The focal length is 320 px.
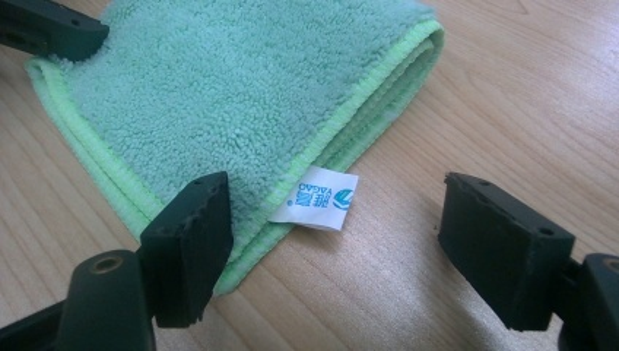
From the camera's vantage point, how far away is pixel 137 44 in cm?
12.7

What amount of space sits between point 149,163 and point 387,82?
0.076 metres

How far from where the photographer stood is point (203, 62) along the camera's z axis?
0.105m

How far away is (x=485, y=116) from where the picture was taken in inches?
4.89

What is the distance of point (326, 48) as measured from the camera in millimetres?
107

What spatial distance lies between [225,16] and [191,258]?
0.098m

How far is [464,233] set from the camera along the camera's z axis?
0.079 m

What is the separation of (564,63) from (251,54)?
131 mm

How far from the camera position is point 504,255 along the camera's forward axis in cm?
6.7

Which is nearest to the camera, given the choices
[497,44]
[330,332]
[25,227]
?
[330,332]

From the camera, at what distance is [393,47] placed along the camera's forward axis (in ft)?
0.330

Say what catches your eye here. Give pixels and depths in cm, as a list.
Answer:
- small white label (317, 198): 8.8 cm
- towel (234, 88): 9.9 cm

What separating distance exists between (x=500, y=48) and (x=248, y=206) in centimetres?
13.1

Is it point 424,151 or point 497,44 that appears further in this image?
point 497,44

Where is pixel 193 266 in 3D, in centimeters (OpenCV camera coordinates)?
(-2.4, 1.9, 6.5)

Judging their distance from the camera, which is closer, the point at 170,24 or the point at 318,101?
the point at 318,101

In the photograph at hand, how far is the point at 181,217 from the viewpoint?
0.215 feet

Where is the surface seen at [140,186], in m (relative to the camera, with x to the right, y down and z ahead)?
(-0.051, 0.003, 0.096)
